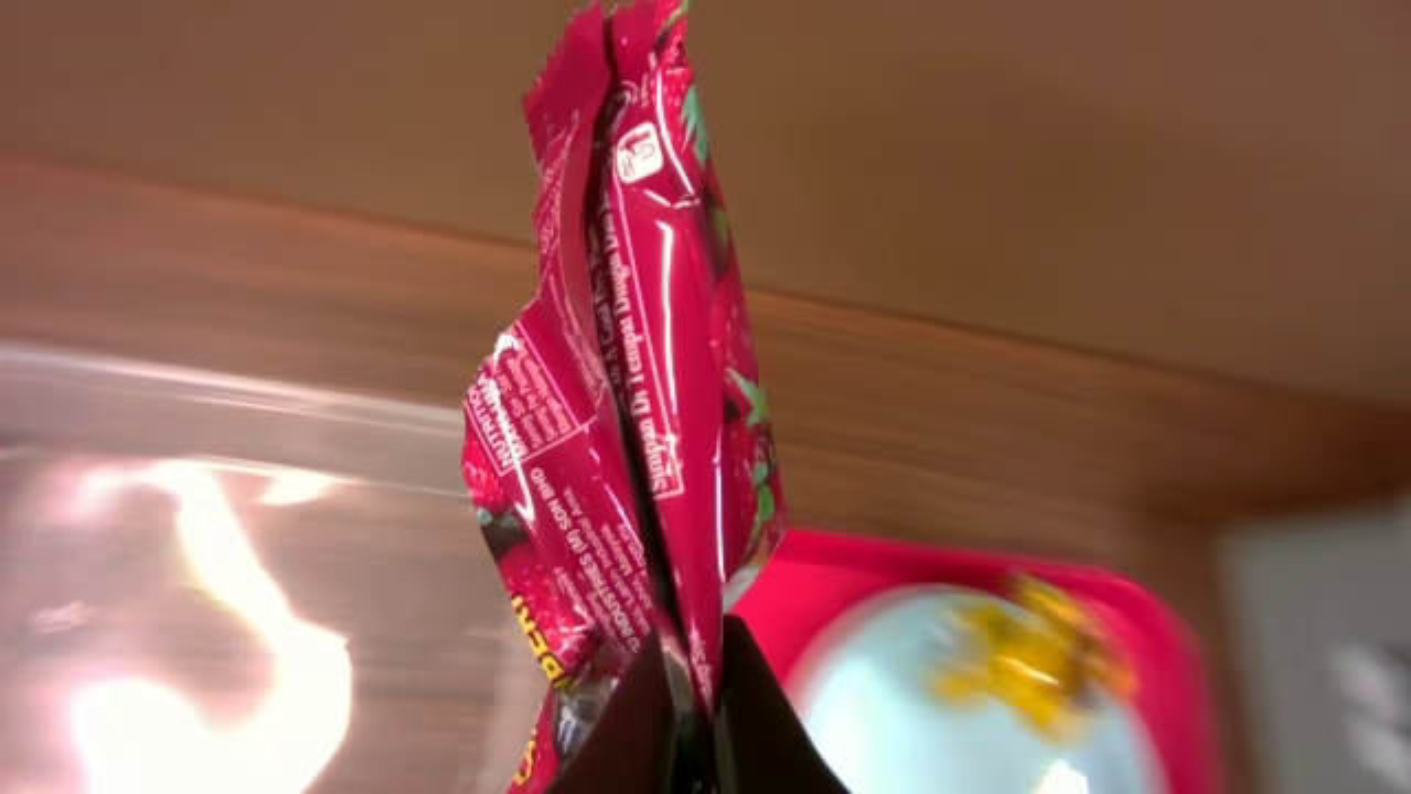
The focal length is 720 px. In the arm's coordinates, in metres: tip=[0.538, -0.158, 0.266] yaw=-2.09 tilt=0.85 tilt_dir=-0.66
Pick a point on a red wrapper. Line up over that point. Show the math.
Red wrapper: pixel (629, 420)
Spot straight below the gripper: (618, 676)
Offset right in the picture ~ -0.012 m
Offset up in the picture ~ 0.024 m
Picture right, in the arm's axes = (cos(yaw), sin(yaw)) = (cos(-2.09), sin(-2.09)) = (-0.496, -0.868)
Picture up, in the arm's axes = (-sin(yaw), cos(yaw)) = (0.868, -0.496)
Move = offset right * picture right + offset up * picture up = -0.012 * (-0.496, -0.868) + 0.024 * (0.868, -0.496) = (0.027, -0.001) m
Target = tip + move = (0.538, -0.158) + (0.027, -0.001) = (0.565, -0.159) m
Distance to move = sqrt(0.027**2 + (-0.001)**2) = 0.027 m
Lined up already (within 0.02 m)? 0.027 >= 0.02, so no
